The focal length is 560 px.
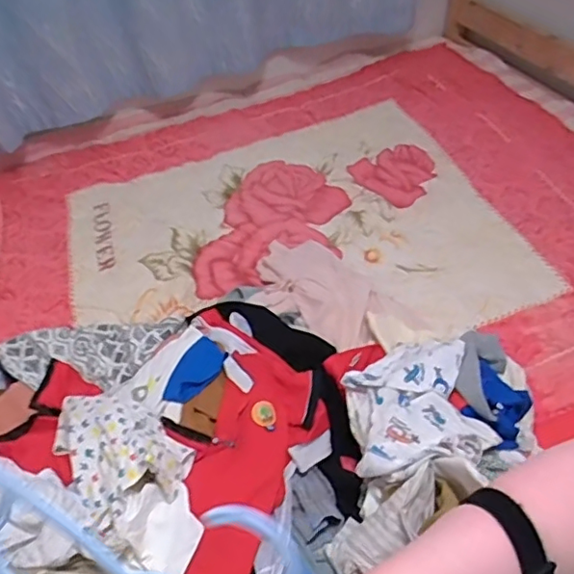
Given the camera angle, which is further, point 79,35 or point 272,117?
point 272,117

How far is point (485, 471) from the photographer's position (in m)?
0.90

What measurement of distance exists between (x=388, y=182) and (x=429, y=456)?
946mm

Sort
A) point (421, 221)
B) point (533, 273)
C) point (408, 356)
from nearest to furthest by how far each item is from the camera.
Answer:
1. point (408, 356)
2. point (533, 273)
3. point (421, 221)

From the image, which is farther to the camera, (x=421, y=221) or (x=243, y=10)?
(x=243, y=10)

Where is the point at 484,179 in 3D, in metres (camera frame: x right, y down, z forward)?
(0.550, -0.298, 1.561)

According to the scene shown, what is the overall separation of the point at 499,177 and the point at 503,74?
480 millimetres

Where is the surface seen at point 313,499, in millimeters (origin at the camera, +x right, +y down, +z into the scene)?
(45, 364, 963)

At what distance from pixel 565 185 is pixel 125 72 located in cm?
132.1

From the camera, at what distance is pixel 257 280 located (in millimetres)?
1405

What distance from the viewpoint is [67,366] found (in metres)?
1.18

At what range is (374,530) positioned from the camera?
854 millimetres

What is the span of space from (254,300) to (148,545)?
57.5 centimetres

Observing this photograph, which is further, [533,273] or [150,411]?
[533,273]

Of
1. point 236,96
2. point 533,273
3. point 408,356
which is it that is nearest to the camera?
point 408,356

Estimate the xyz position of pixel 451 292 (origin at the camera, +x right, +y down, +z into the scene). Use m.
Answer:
(0.378, 0.012, 1.292)

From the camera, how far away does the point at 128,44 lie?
65.55 inches

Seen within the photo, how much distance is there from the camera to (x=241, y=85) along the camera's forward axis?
1.91 m

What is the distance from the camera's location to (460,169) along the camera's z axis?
1604 millimetres

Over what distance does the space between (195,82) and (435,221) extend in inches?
36.55

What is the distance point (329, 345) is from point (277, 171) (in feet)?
2.40

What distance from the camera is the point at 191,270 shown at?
1.44 meters

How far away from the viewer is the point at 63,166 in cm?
176.6
